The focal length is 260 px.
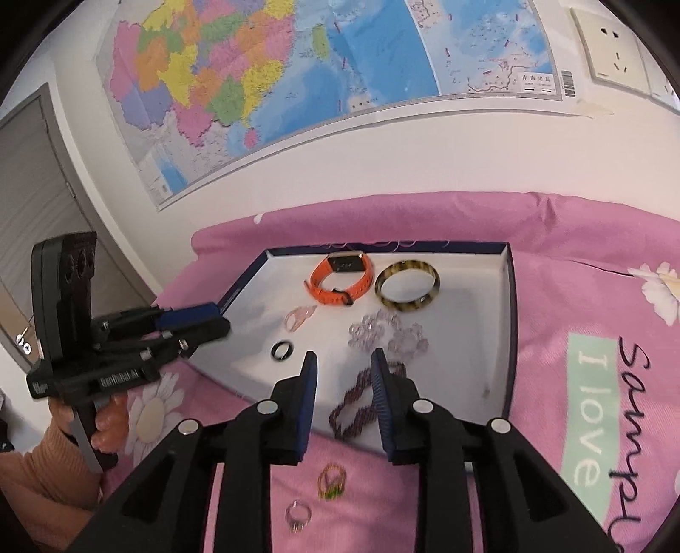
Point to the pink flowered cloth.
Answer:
[595,340]

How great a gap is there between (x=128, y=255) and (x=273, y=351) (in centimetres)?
141.4

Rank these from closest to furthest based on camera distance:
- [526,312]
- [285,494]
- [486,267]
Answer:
[285,494] < [526,312] < [486,267]

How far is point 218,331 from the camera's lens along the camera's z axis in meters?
0.177

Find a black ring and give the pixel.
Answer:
(283, 351)

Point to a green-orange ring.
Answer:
(332, 481)

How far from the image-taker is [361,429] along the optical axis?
160 mm

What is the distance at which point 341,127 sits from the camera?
27.3cm

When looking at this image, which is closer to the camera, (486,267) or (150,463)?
(150,463)

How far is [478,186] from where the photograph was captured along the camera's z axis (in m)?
0.251

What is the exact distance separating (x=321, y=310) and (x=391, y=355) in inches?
3.68

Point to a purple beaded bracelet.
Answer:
(359, 402)

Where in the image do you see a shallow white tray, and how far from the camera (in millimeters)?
(476, 323), 187 millimeters

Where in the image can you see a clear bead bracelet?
(389, 332)

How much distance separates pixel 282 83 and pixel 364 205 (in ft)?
0.668

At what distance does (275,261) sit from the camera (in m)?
0.347

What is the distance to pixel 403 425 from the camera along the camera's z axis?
2.83 inches

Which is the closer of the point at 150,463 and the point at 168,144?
the point at 150,463

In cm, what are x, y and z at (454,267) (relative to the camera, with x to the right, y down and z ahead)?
(10.9, -2.6, 23.4)

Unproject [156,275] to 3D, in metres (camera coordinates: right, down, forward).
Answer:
(-1.005, -0.102, 1.157)

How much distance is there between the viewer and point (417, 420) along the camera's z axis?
71 millimetres

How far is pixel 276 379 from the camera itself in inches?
8.58

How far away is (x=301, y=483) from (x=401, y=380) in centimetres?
11.9
